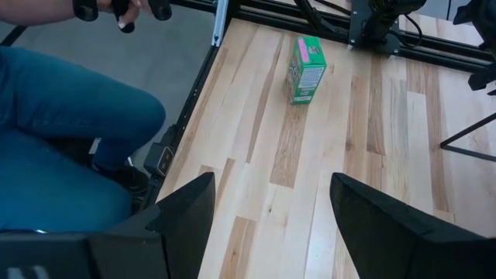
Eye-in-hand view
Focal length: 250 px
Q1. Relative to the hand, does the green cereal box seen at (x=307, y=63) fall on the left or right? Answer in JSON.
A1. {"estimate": "right"}

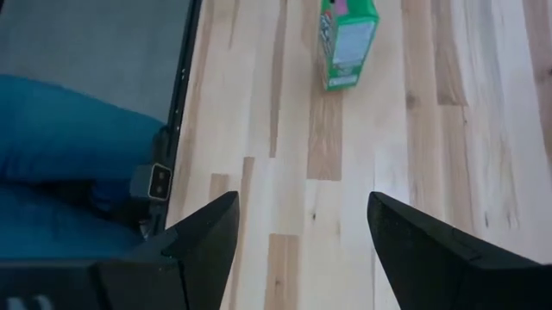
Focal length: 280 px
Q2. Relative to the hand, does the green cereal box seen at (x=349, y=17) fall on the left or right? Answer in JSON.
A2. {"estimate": "right"}

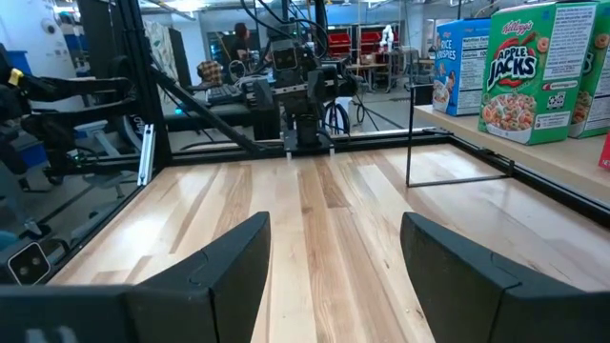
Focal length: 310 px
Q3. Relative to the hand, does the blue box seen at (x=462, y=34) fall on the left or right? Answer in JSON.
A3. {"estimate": "right"}

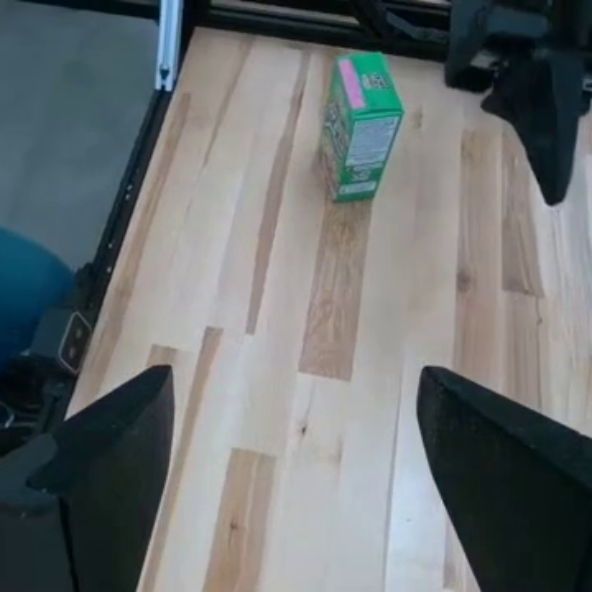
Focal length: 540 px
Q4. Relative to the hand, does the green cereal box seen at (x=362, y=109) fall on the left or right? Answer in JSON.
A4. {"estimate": "right"}

